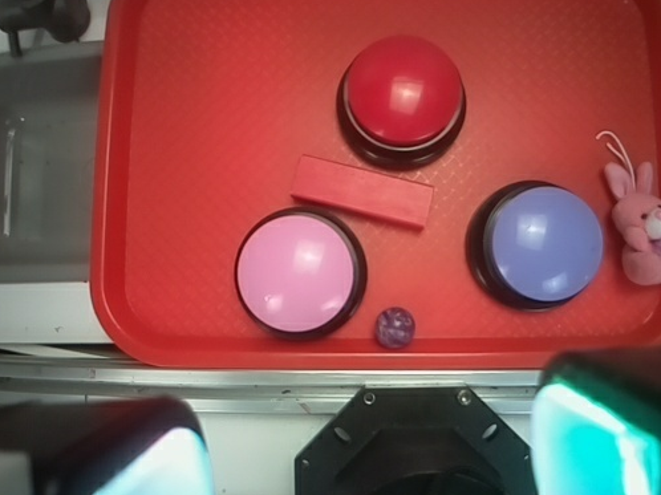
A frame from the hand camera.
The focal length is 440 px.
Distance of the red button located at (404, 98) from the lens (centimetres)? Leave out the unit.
26.5
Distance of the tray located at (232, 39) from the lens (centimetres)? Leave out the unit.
30.5
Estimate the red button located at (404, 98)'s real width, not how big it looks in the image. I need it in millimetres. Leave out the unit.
73
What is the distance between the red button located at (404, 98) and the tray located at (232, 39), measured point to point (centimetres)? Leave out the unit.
13.9
